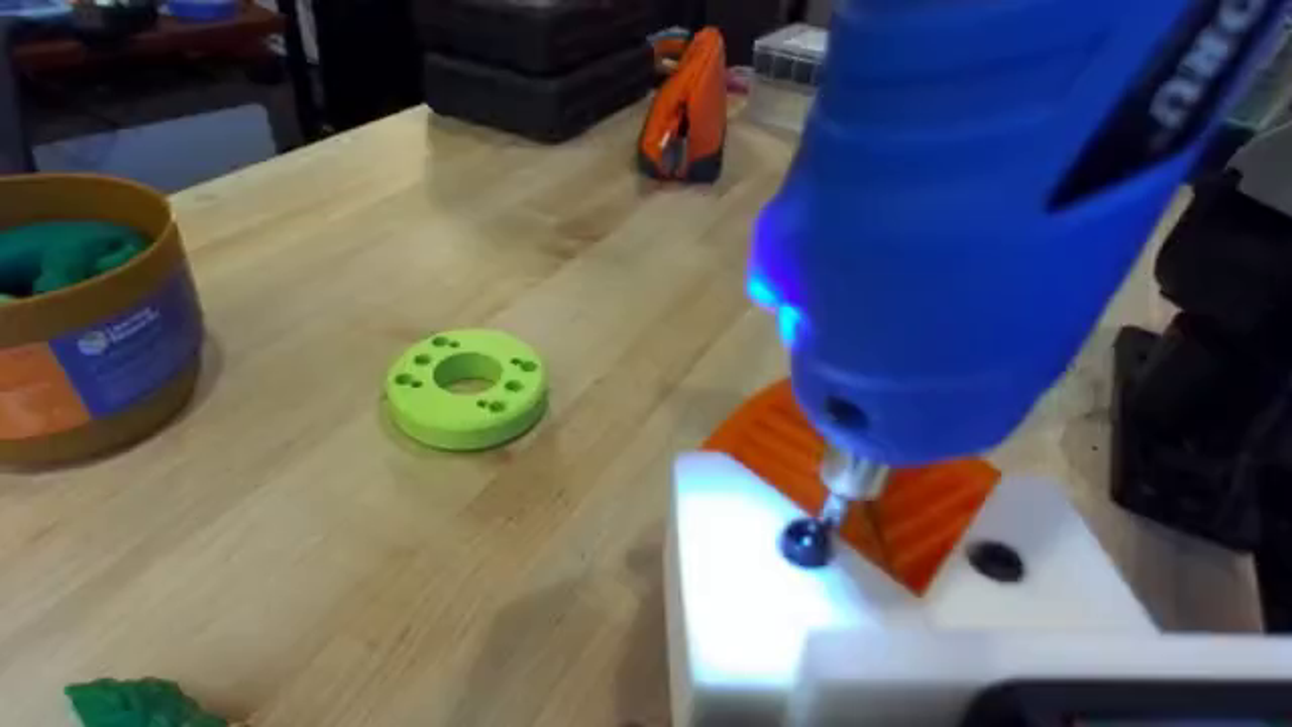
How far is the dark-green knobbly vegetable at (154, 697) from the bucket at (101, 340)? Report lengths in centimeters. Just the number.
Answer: 16.8
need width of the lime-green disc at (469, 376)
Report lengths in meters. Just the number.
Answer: 0.086
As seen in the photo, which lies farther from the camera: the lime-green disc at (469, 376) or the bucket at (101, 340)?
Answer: lime-green disc
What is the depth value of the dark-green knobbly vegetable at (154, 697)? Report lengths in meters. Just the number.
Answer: 0.255
